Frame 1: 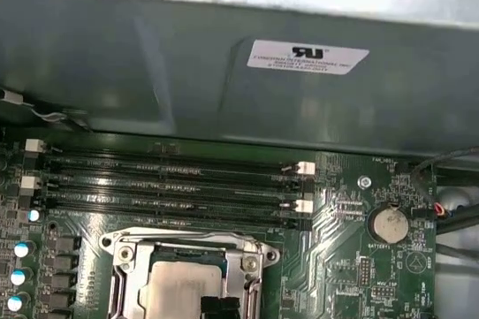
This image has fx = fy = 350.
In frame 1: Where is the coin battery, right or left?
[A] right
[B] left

A

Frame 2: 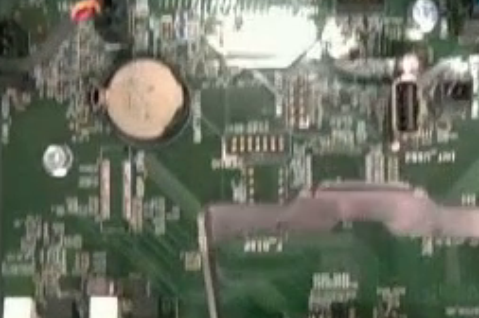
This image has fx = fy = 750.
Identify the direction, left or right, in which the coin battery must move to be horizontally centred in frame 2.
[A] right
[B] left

A

